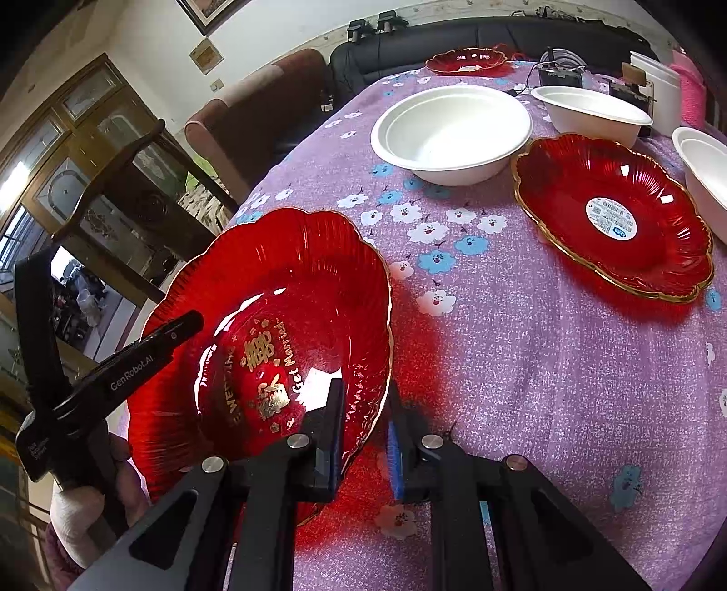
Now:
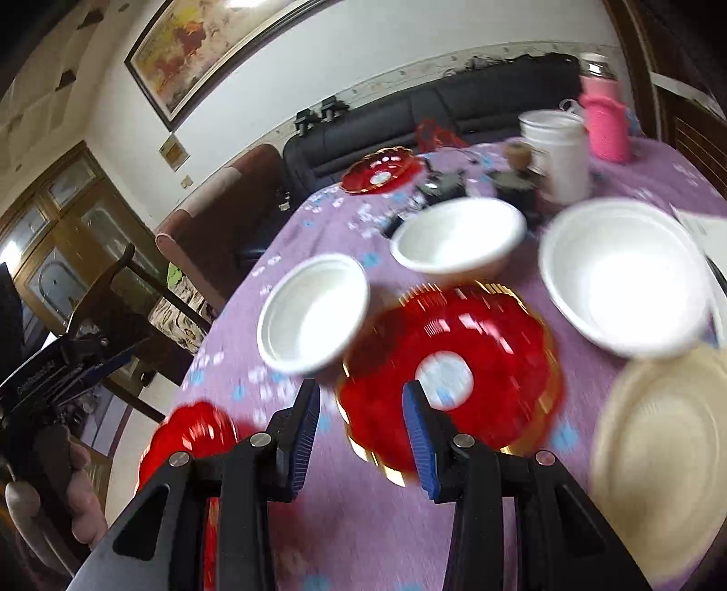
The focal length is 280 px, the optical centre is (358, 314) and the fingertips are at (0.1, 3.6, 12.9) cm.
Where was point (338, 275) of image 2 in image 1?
[478, 103]
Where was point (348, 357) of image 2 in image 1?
[515, 164]
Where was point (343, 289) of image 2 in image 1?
[489, 113]
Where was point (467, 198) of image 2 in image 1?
[590, 88]
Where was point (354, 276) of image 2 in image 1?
[505, 103]
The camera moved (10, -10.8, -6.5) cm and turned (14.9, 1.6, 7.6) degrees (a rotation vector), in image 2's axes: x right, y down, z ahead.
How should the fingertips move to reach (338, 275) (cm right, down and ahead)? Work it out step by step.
In image 1: (478, 103)
Lens distortion: too large to triangulate
Depth ~ 29.6 cm
Right of the camera = (x - centre x) * depth / focal length = (338 - 358) * 29.6 / 280 = -2.1 cm
Down from the camera = (y - centre y) * depth / focal length = (275 - 314) * 29.6 / 280 = -4.1 cm
From the fingertips = (right, down, depth) - fingertips = (-2.1, -4.1, 29.6) - (0.1, 3.6, 12.9) = (-2.2, -7.7, 16.7) cm
If I closed now, would that point be between the fingertips? no
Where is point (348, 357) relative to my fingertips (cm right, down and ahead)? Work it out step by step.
In image 1: (515, 164)
Lens distortion: too large to triangulate
Depth ~ 23.6 cm
Right of the camera = (x - centre x) * depth / focal length = (348 - 358) * 23.6 / 280 = -0.8 cm
Down from the camera = (y - centre y) * depth / focal length = (357 - 314) * 23.6 / 280 = 3.6 cm
From the fingertips = (right, down, depth) - fingertips = (-0.8, 3.6, 23.6) - (0.1, 3.6, 12.9) = (-0.9, 0.0, 10.7) cm
If I closed now, would that point be between the fingertips? no
